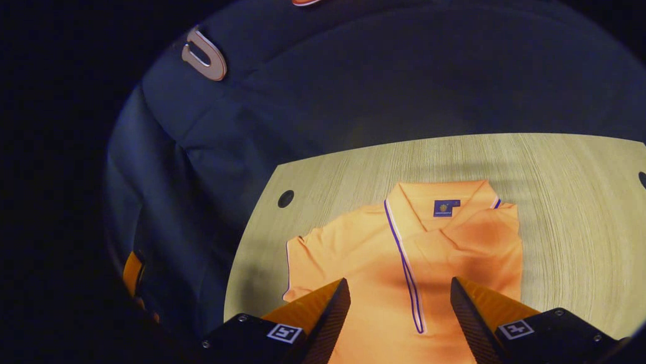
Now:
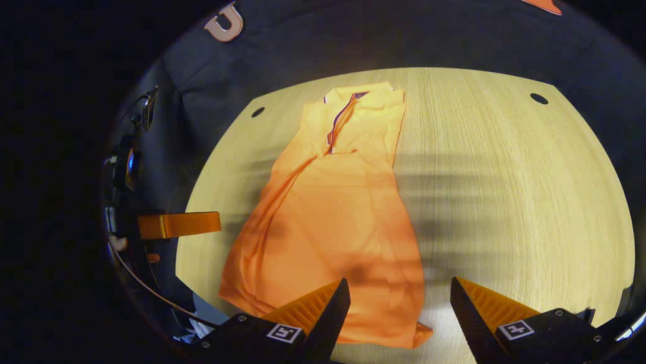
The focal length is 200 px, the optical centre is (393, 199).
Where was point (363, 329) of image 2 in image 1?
out of view
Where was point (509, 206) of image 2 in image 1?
out of view
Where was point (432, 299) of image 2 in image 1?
out of view
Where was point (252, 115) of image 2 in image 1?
[280, 197]
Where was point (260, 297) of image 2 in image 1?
out of view
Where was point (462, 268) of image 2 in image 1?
out of view
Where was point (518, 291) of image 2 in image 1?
out of view
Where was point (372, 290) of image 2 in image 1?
out of view
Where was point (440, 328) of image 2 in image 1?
out of view
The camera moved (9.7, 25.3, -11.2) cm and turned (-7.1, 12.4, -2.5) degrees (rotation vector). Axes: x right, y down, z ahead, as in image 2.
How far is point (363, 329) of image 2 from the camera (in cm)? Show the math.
Same point in image 1: out of view, so can't triangulate
Estimated depth: about 18.6 cm
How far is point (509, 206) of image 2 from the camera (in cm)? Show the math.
Same point in image 1: out of view, so can't triangulate
Estimated depth: about 24.6 cm
